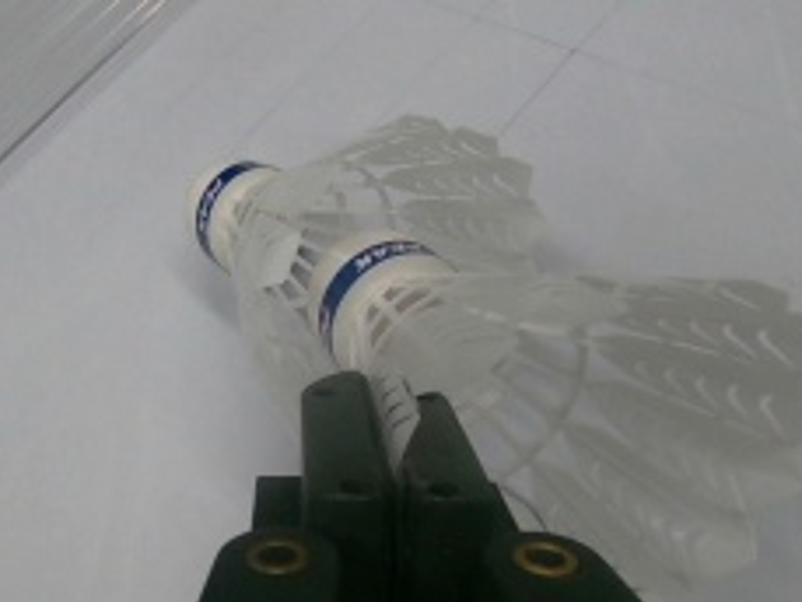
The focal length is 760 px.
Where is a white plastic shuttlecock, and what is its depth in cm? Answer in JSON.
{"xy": [446, 309], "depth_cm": 11.6}
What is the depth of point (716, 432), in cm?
11.2
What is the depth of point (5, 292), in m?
0.210
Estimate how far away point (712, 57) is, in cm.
17.7
